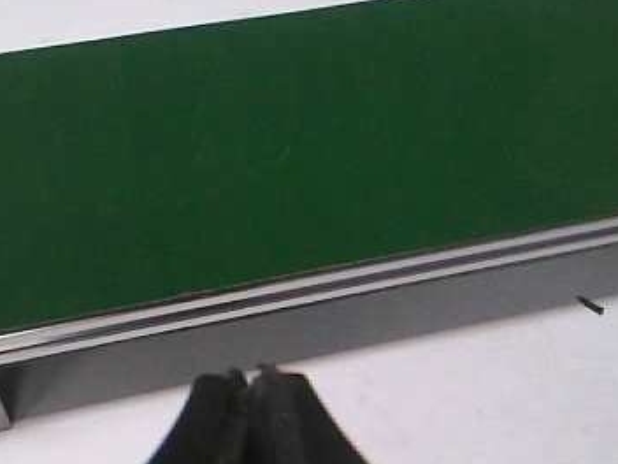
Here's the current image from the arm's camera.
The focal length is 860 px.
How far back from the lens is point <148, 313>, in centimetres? ~32.3 centimetres
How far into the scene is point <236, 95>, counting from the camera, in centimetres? ~38.9 centimetres
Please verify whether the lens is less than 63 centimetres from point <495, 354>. yes
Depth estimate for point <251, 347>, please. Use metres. ~0.393 metres
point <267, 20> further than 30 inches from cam no
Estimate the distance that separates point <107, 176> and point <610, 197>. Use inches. ~8.2 inches
